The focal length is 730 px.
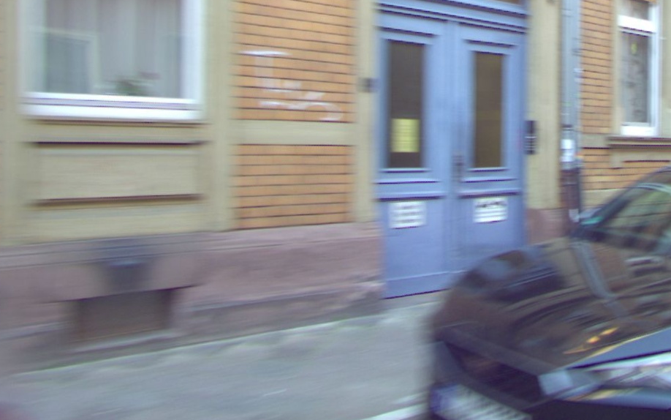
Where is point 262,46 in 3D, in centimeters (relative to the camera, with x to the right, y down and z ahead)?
(-55, -121, 569)

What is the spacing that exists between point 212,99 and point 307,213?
1.14 metres

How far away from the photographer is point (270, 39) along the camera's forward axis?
5.72 meters

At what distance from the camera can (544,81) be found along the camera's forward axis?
7313 mm

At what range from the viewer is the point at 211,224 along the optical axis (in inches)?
221

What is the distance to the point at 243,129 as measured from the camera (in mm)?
5676

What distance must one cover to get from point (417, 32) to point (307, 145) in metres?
1.66

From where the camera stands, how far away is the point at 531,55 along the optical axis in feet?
24.3

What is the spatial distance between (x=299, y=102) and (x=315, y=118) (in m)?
0.18

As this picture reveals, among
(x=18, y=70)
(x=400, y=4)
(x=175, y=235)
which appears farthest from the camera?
(x=400, y=4)

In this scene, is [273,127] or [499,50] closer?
[273,127]

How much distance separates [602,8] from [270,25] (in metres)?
4.04

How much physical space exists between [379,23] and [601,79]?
2845 millimetres

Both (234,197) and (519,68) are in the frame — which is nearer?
(234,197)

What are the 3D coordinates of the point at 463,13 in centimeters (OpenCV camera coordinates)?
(124, -185, 694)

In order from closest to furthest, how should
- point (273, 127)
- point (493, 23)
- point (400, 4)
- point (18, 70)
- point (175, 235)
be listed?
1. point (18, 70)
2. point (175, 235)
3. point (273, 127)
4. point (400, 4)
5. point (493, 23)

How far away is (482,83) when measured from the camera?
8.22 m

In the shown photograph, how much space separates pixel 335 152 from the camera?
611cm

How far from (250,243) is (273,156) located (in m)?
0.67

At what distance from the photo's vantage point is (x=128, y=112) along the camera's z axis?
5.48 m

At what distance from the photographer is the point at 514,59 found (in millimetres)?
7384

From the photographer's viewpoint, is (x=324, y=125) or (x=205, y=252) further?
(x=324, y=125)

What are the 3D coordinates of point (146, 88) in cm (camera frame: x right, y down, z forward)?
(-136, -87, 564)
